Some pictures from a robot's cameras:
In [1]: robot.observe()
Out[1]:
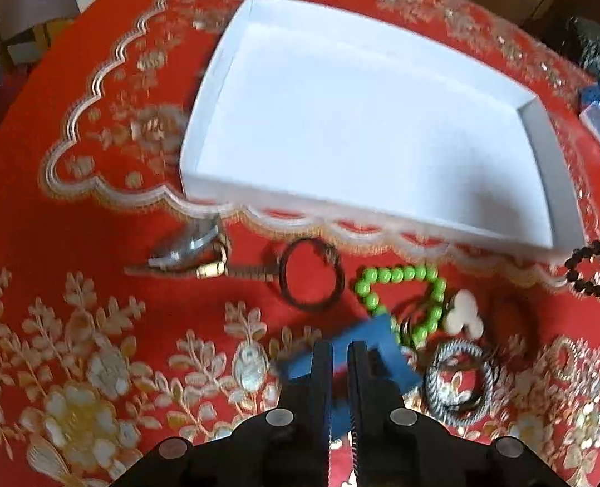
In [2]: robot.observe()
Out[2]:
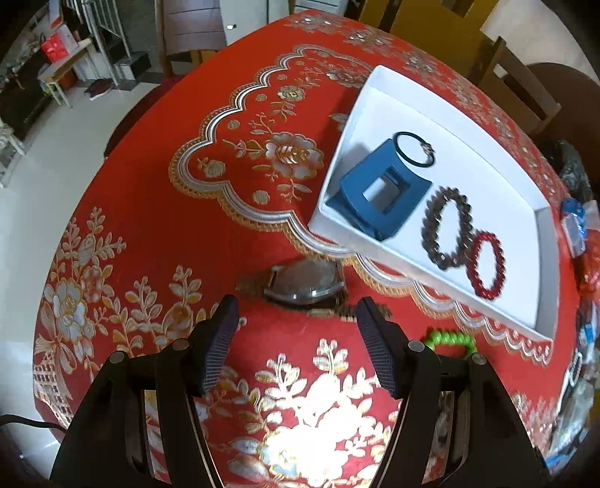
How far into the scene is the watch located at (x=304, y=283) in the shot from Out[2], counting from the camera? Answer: ~0.12 m.
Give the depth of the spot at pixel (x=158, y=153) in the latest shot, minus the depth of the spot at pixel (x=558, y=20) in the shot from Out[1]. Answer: -0.43 m.
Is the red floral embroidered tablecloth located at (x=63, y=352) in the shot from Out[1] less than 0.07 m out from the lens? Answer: No.
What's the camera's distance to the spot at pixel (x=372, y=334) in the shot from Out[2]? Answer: ~0.09 m.
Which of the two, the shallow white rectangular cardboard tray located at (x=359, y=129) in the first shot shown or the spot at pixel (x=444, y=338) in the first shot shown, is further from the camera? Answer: The shallow white rectangular cardboard tray located at (x=359, y=129) in the first shot shown.
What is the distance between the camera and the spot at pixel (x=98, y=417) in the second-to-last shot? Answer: ~0.15 m.
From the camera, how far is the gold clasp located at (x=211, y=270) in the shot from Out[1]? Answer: ~0.18 m.
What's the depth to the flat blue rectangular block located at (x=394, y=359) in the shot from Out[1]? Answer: ~0.17 m.
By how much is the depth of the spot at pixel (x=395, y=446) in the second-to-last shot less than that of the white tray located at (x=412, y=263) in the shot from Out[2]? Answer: 0.06 m.
